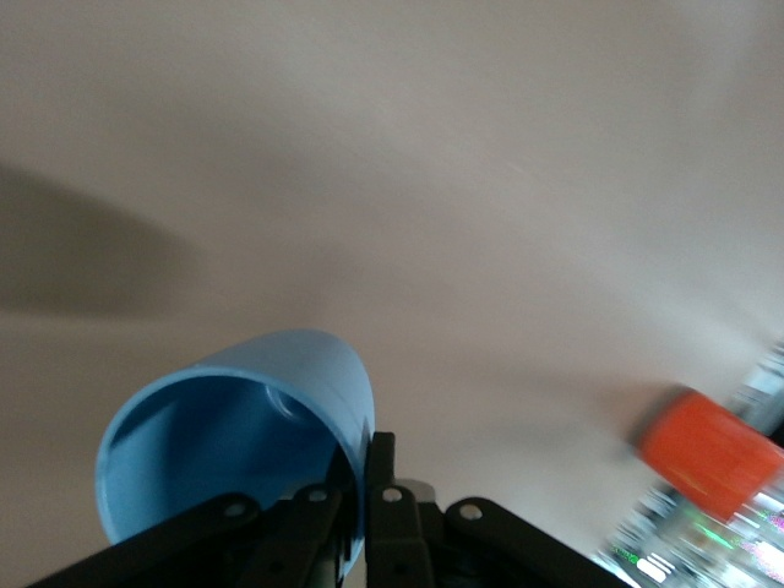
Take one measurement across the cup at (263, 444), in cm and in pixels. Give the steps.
Actual size: about 6.8 cm
Edges: (112, 421), (365, 460)
Apparent size = sqrt((365 - 112)^2 + (460 - 421)^2) = 256 px
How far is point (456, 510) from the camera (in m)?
0.114
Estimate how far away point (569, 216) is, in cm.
45.8
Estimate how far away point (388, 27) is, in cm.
26.9
